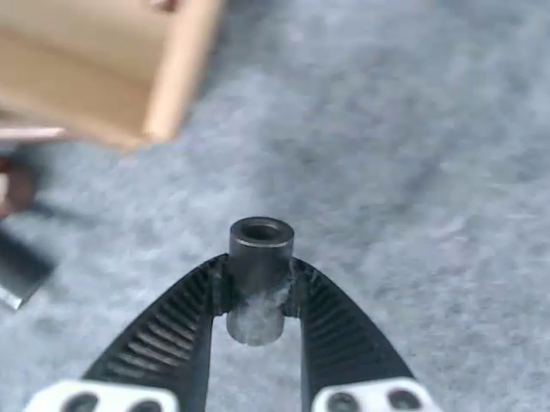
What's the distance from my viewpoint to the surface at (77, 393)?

2.8 in

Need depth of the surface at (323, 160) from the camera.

5.0 in

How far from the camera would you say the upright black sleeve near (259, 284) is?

4.2 in

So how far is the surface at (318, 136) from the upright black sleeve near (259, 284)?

2.0 in

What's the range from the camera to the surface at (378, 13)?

4.4 in

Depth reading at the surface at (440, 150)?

5.0 in

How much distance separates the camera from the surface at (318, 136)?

4.9 in

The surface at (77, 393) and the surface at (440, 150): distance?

4.6 in

